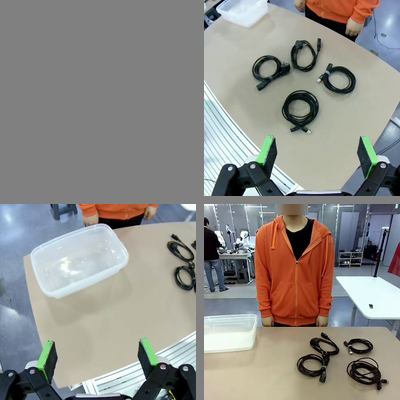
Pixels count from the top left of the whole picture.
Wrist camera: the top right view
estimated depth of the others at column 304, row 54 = 61.9 cm
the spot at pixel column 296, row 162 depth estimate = 46.4 cm
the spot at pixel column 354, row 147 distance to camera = 46.0 cm
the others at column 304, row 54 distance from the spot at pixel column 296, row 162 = 43.4 cm
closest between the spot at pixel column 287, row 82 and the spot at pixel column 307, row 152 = the spot at pixel column 307, row 152
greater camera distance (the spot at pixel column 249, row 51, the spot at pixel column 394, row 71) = the spot at pixel column 249, row 51
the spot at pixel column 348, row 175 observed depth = 42.7 cm
